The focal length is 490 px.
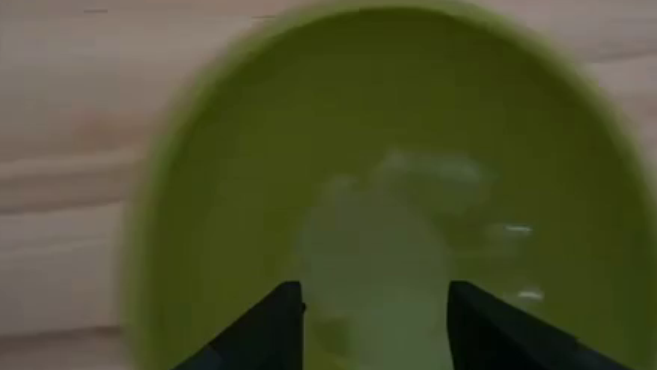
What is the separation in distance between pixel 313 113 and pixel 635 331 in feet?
0.485

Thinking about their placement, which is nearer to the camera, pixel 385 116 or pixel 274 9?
pixel 385 116

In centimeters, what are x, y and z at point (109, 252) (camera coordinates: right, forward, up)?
(-9.5, 21.1, -3.0)

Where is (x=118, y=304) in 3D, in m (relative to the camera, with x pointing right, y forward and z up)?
(-0.090, 0.207, -0.052)

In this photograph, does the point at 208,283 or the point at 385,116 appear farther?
the point at 385,116

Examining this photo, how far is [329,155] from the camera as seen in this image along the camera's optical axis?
0.212 metres

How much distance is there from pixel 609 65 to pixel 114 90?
0.281 m

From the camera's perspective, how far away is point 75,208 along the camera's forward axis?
21.3 centimetres

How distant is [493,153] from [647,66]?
6.46 inches

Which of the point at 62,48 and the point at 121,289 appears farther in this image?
the point at 62,48

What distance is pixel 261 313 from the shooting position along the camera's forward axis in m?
0.083

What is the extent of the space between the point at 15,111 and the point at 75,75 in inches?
1.18

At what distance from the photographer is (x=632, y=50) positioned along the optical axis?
303mm

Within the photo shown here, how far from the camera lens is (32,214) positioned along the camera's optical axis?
20.9 centimetres

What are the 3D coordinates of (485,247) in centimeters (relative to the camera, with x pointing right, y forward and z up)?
(7.3, 22.3, -2.9)

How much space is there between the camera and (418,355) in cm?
21.9

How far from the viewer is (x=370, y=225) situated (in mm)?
226

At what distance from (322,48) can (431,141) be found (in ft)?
0.232

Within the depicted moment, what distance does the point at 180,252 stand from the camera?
16.7 cm

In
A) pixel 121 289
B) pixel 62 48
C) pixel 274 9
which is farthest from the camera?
pixel 274 9

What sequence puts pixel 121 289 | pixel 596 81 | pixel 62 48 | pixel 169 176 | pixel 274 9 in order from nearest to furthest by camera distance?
pixel 169 176 → pixel 121 289 → pixel 62 48 → pixel 274 9 → pixel 596 81

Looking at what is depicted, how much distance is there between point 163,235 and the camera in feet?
0.522

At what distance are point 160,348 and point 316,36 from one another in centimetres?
11.5
